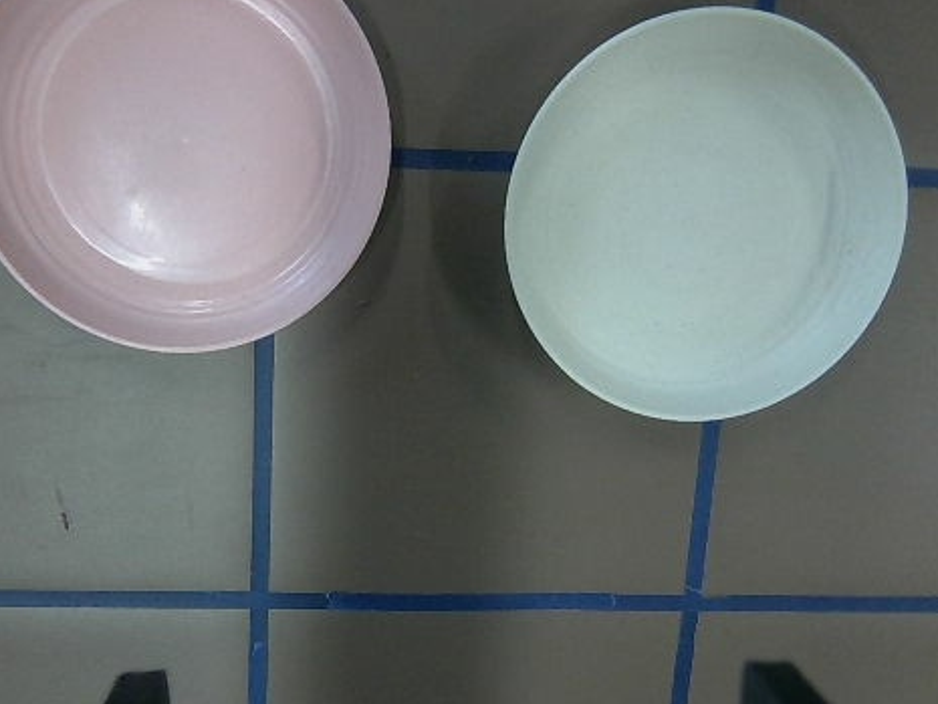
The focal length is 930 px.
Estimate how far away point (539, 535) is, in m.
0.52
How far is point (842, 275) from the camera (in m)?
0.48
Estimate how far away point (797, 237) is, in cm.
48.4
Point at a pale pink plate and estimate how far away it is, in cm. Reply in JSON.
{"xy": [174, 134], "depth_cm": 46.0}
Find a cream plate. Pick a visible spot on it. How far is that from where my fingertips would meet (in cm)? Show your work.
Where the fingertips would meet: pixel (448, 687), depth ~ 16.0 cm
Cream plate: pixel (709, 212), depth ~ 48.0 cm
Forward = object depth - fingertip depth = 48.0 - 16.0 = 32.0 cm
Right of the fingertips ~ 15.7 cm
Down from the fingertips ~ -12.8 cm
Total distance = sqrt(forward**2 + right**2 + down**2) = sqrt(32.0**2 + 15.7**2 + (-12.8)**2) = 37.9 cm
